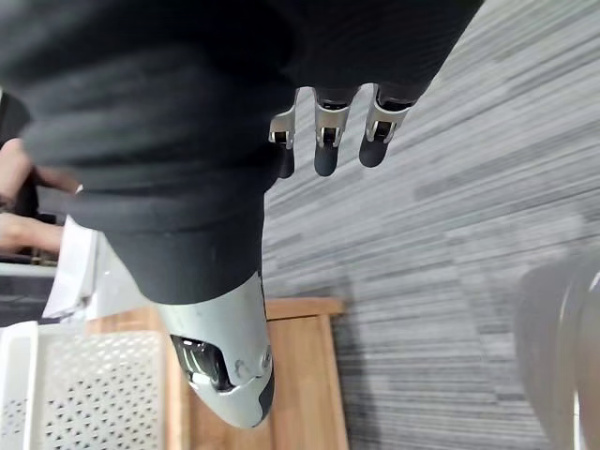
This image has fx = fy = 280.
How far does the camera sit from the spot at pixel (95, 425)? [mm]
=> 298 mm
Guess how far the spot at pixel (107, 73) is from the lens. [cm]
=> 3.8 cm
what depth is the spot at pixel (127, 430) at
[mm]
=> 317 mm
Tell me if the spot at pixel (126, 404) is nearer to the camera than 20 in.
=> yes
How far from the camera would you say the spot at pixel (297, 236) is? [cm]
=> 92.9 cm
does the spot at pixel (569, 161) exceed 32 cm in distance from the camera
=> yes
